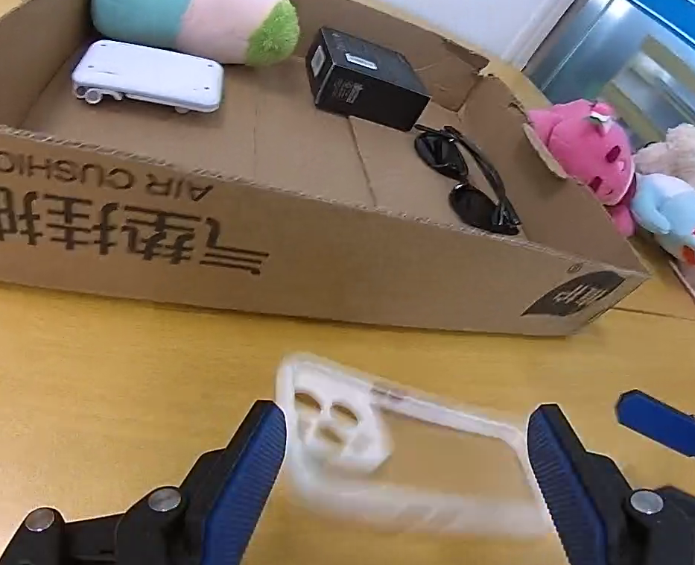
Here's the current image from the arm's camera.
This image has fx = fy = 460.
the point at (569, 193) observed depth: 0.367 m.
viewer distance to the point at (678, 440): 0.168 m.
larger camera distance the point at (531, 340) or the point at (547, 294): The point at (531, 340).
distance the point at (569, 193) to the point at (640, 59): 0.740 m.
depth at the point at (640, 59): 0.779 m.
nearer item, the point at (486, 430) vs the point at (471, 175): The point at (486, 430).
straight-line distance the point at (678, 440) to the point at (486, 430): 0.108 m.
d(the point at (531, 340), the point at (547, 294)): 0.065 m.
